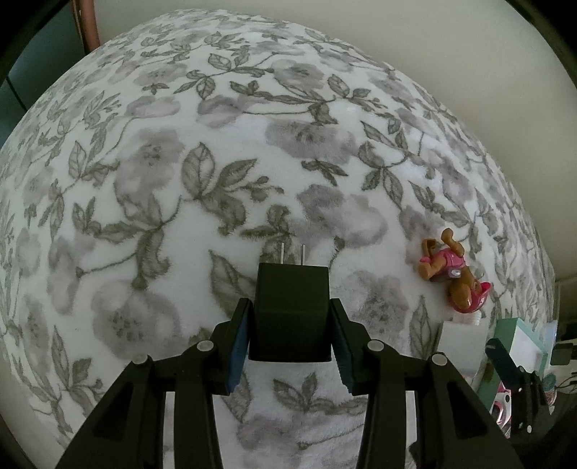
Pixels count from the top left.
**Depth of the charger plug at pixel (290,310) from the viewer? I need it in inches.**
Close to 3.9 inches.

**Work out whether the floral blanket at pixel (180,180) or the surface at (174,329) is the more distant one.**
That's the floral blanket at pixel (180,180).

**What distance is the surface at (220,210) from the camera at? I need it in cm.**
Close to 13.8 centimeters.

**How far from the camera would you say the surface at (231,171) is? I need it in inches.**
5.7 inches or so.

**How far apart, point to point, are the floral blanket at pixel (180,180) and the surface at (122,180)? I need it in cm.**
It's about 5.2 centimeters.

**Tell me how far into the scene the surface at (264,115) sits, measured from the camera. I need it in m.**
Roughly 0.152 meters from the viewpoint.

